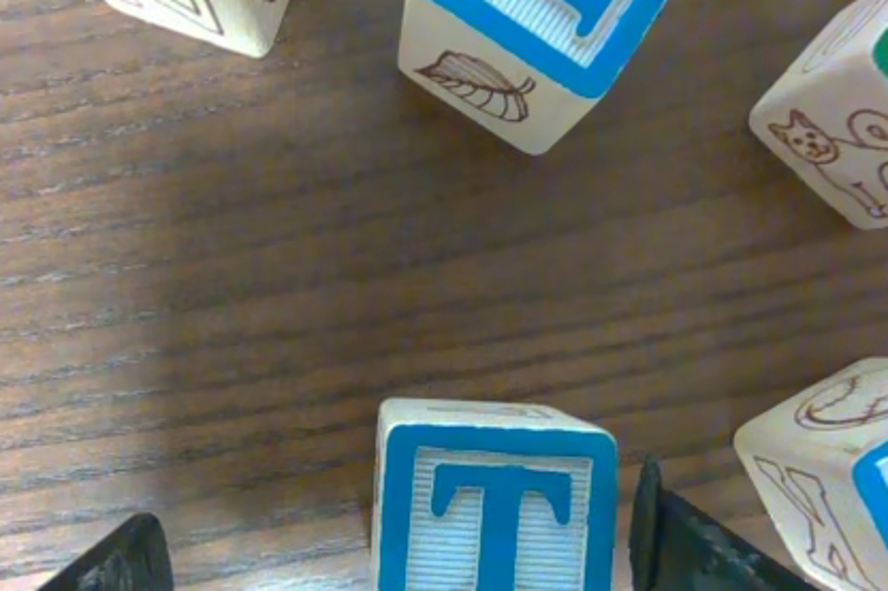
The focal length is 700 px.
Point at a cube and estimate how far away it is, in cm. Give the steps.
Position in the image: (496, 470)
Opposite edges: (373, 526), (612, 537)
Apparent span = sqrt((612 - 373)^2 + (537 - 526)^2) = 239 px
True span: about 3.0 cm
Distance from the camera = focal length * true span / apparent span = 700 * 3.0 / 239 = 8.8 cm
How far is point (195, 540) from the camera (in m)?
0.116
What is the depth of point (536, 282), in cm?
11.9
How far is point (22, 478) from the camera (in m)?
0.115
